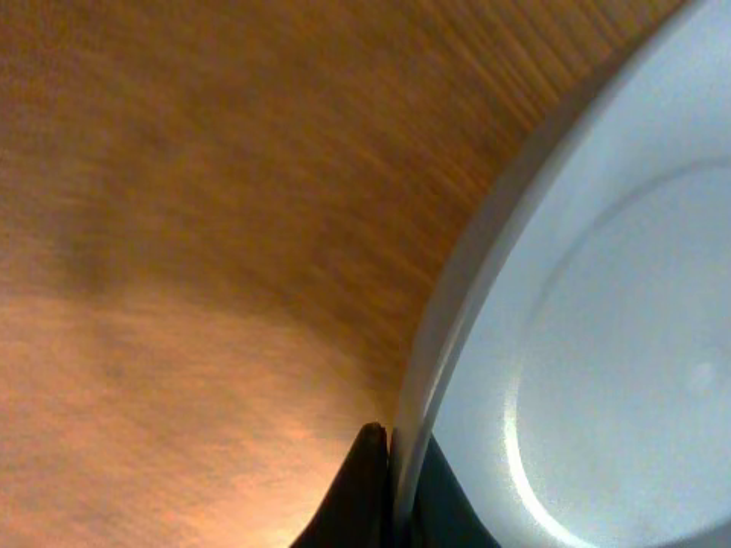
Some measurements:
The spot at column 270, row 343 lies at roughly 11.3 centimetres from the camera.
The distance from the camera to the spot at column 268, row 151 is 10.8 centimetres.
The camera sees the spot at column 186, row 461 at a depth of 11.2 centimetres.
The spot at column 346, row 420 has a depth from the camera of 11.9 centimetres.
In camera coordinates, the spot at column 280, row 388 has a depth of 11.5 centimetres.
As the crow flies, the spot at column 121, row 63 to the spot at column 186, row 461 is 8.4 centimetres.
